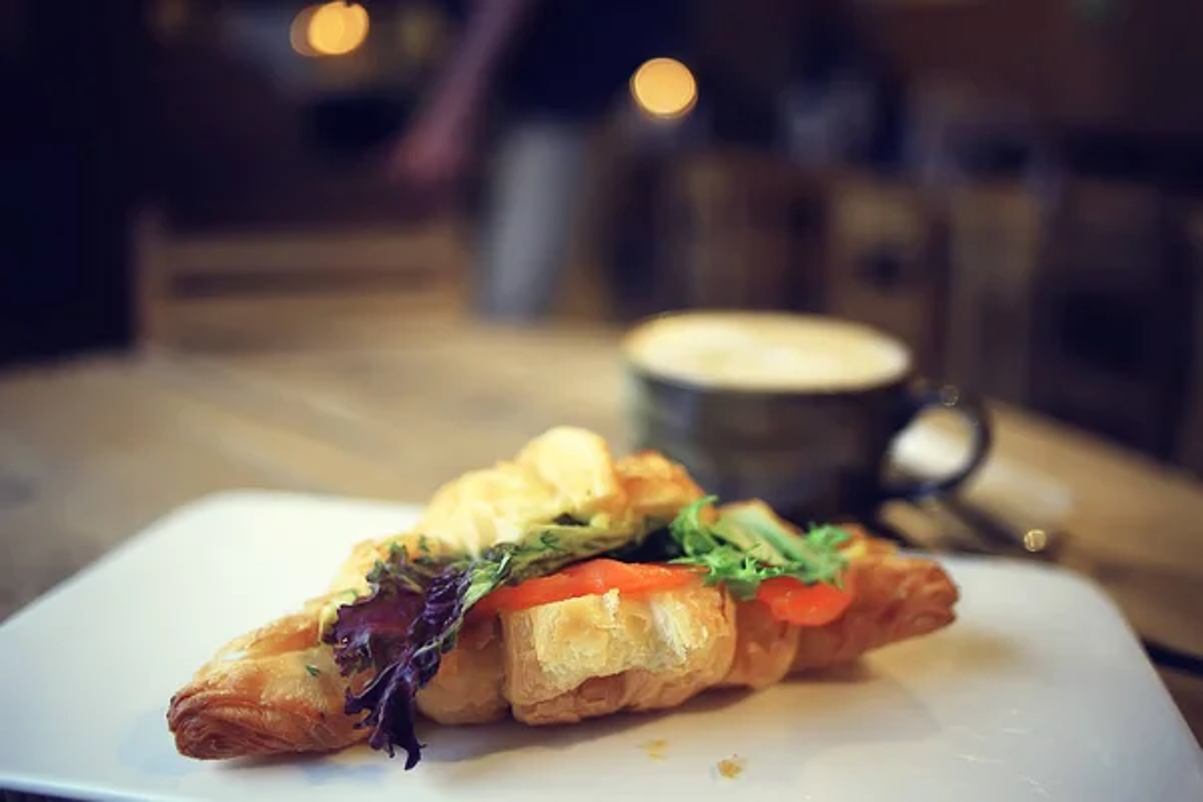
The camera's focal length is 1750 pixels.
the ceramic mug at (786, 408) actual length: 11 centimeters
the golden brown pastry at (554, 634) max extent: 19 centimeters
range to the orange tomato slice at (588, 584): 42 centimeters
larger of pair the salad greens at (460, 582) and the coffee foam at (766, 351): The salad greens
